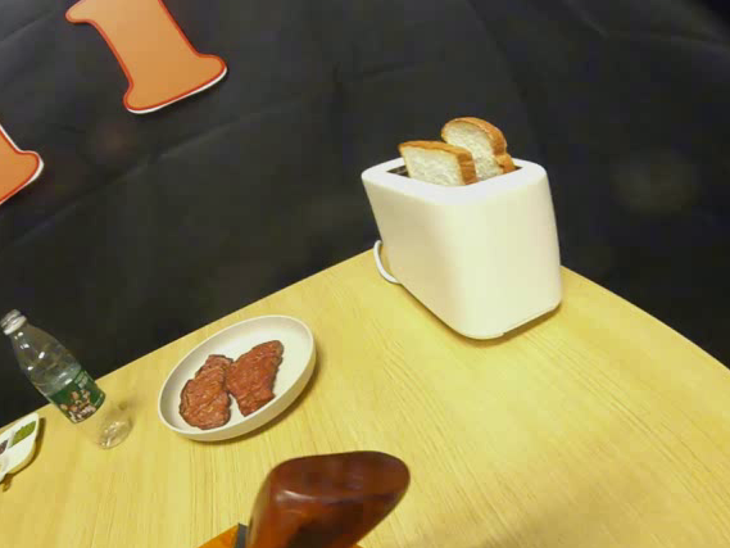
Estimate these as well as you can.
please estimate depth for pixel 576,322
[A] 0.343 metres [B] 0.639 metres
[A] 0.343 metres
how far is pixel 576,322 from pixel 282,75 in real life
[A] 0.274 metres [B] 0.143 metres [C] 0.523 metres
[C] 0.523 metres
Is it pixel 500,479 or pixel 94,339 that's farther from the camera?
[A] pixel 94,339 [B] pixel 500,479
[A] pixel 94,339
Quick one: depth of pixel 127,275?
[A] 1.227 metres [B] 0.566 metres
[B] 0.566 metres
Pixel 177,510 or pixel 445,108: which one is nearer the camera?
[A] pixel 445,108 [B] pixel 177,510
[B] pixel 177,510
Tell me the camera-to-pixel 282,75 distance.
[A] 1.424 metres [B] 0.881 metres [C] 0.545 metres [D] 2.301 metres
[C] 0.545 metres
